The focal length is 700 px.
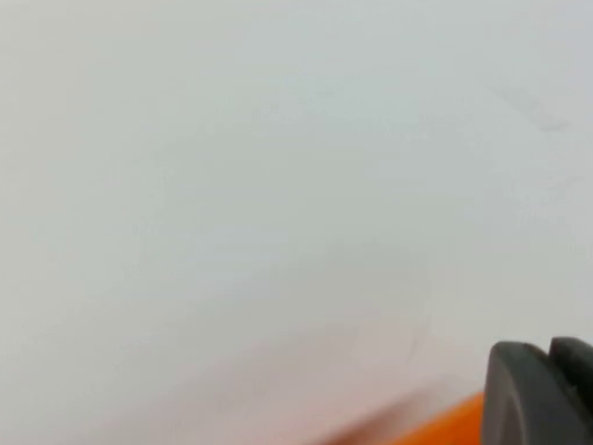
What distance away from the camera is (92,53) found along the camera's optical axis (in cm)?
26.3

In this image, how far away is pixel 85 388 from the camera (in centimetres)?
32.1

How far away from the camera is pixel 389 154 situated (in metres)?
0.362

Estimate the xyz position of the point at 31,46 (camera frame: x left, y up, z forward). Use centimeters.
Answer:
(9.5, 6.3, 25.0)

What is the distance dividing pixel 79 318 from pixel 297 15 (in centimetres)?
16.2

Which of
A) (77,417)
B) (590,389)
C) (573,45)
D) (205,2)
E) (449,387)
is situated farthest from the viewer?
(449,387)

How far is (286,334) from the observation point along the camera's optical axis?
0.378 m

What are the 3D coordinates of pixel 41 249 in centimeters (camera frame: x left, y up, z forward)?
(10.2, -1.1, 27.8)

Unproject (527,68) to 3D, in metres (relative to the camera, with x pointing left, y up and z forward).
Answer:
(-0.125, 0.084, 0.388)

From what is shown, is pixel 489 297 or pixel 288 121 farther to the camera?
pixel 489 297

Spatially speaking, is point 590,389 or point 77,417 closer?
point 590,389

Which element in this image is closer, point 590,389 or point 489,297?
point 590,389

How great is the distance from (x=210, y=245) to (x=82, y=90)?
9.5cm

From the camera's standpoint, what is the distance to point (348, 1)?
1.037 ft

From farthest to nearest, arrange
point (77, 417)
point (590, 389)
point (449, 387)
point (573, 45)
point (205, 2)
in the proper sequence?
point (449, 387) → point (573, 45) → point (77, 417) → point (205, 2) → point (590, 389)

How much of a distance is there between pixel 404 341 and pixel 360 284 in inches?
2.46

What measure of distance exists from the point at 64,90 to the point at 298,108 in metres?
0.107

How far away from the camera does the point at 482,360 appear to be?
477 millimetres

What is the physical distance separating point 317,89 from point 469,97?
0.096m

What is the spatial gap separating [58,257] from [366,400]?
0.228m

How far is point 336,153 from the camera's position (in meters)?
0.343

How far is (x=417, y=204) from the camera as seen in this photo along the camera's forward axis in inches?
15.24

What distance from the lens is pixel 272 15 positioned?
29.8cm
